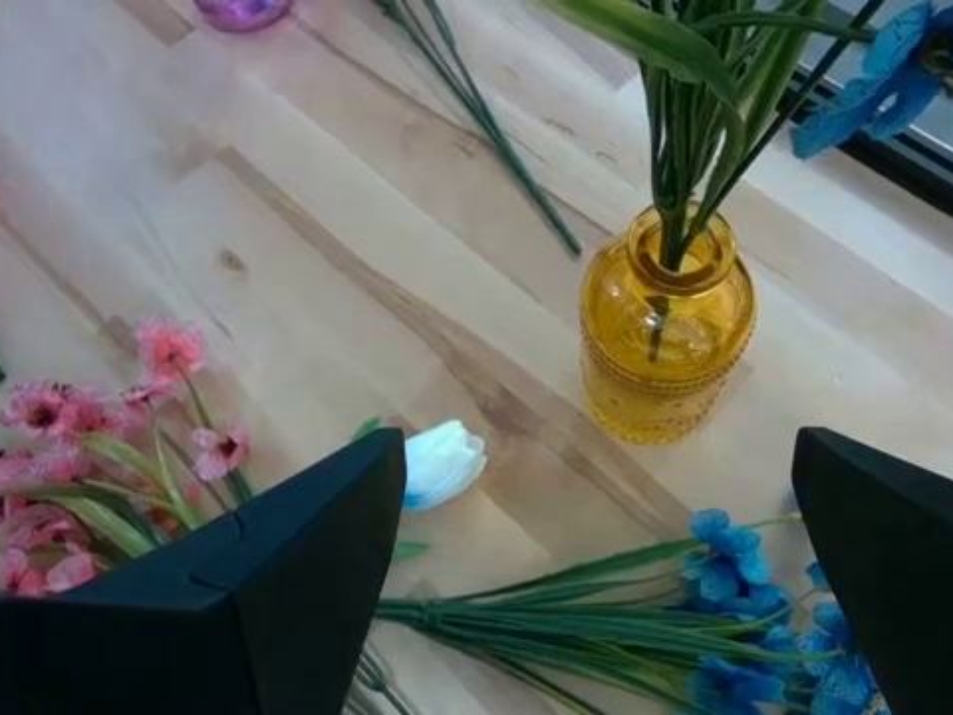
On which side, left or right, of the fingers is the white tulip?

Left.

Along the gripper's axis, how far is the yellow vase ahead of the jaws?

~118 mm.

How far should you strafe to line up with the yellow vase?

24 mm right.

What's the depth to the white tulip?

~285 mm.

